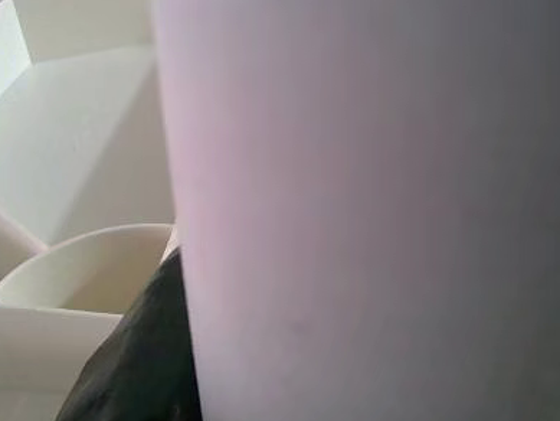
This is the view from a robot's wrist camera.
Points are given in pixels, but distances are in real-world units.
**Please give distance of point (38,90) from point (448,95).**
11 inches

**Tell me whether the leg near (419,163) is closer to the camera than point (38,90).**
Yes

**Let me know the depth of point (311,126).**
2 inches

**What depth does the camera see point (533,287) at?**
2 inches

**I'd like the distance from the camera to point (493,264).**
2 inches

